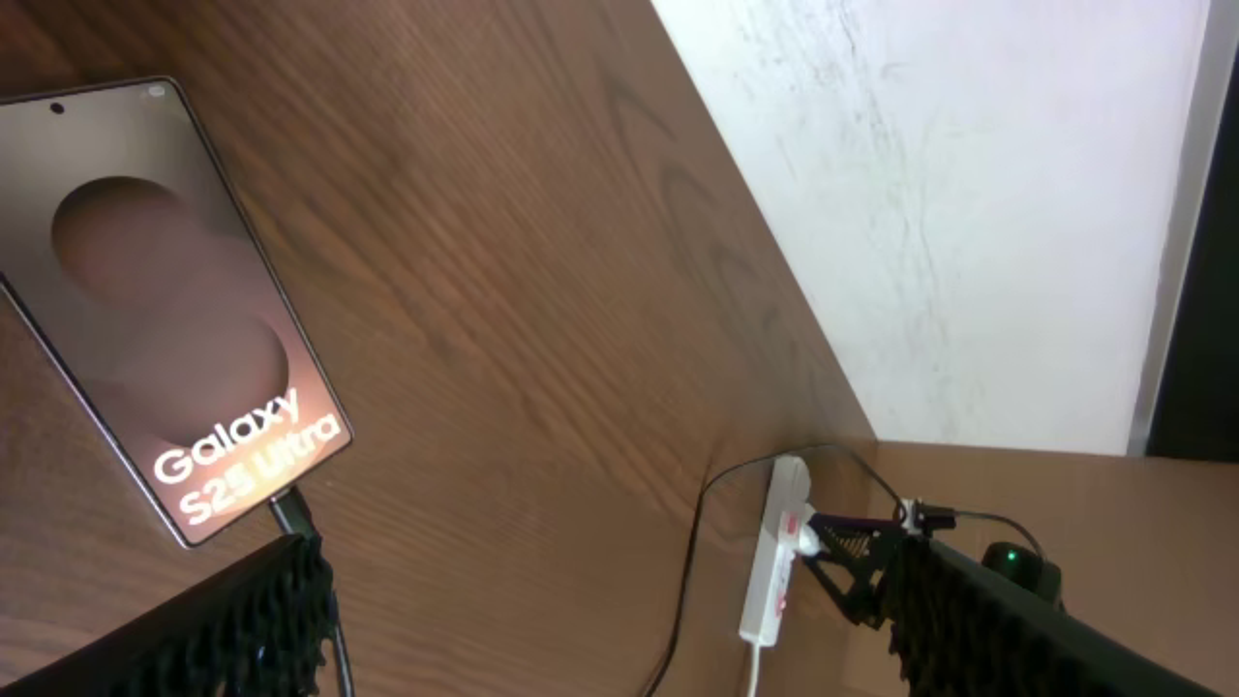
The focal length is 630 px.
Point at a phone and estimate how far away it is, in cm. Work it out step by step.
Location: (144, 291)
Edge pixels: (47, 96), (252, 506)
Size in the image = √((252 - 47)² + (506 - 96)²) = 458 px
Actual size ≈ 15.9 cm
Distance = focal length × actual size / size in the image = 630 × 15.9 / 458 = 21.9 cm
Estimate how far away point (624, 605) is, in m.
0.489
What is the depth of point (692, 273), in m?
0.569
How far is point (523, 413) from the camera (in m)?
0.395
